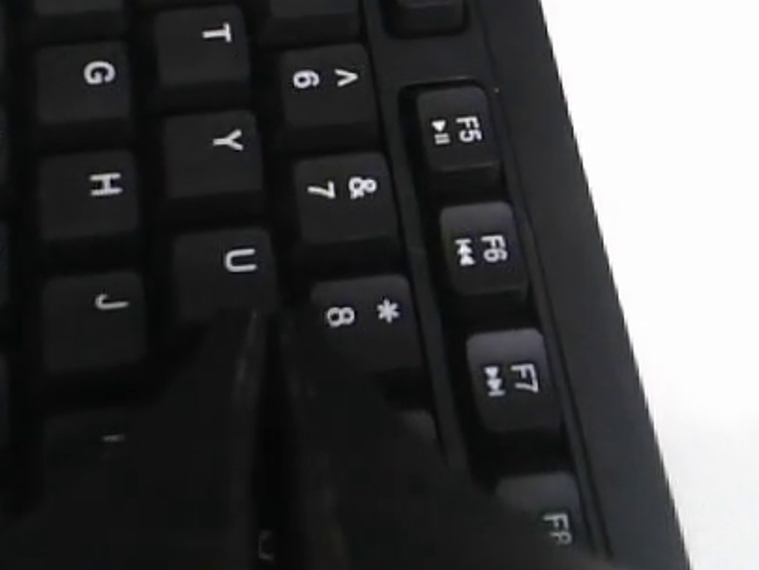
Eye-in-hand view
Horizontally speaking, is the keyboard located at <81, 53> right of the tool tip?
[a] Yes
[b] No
b
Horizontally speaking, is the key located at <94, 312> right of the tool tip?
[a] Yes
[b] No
b
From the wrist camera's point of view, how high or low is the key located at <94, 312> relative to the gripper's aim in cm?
0.8 cm up.
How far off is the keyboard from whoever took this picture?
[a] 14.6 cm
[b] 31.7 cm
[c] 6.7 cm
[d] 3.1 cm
a
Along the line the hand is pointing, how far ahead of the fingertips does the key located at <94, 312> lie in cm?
1.4 cm.
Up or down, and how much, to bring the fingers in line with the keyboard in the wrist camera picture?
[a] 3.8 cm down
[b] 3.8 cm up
b
